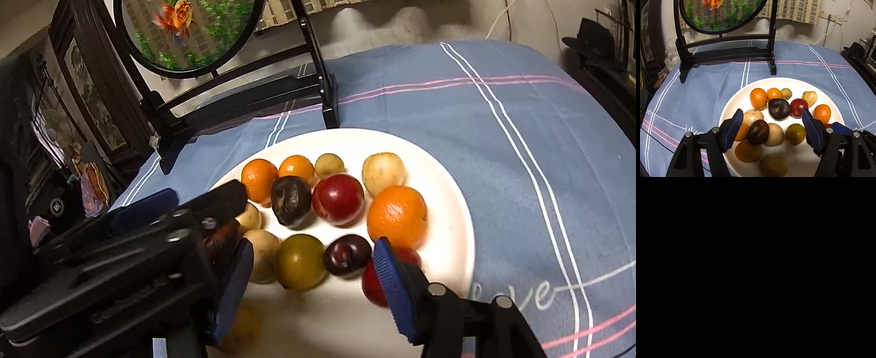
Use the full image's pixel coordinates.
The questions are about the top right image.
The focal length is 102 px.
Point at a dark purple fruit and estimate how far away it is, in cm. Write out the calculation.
Pixel: (779, 109)
Edges: (778, 98), (780, 120)
Size in pixels = √((780 − 778)² + (120 − 98)²) = 22 px
Actual size ≈ 4.4 cm
Distance from the camera = focal length × actual size / size in pixels = 102 × 4.4 / 22 = 20.4 cm
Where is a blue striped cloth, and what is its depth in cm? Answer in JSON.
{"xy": [698, 97], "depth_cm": 21.7}
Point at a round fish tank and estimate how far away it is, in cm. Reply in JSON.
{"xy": [722, 3], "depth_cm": 20.2}
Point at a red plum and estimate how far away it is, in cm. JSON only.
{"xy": [798, 108], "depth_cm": 19.1}
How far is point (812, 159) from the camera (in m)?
0.140
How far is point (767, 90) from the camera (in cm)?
24.4
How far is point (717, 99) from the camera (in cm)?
22.1
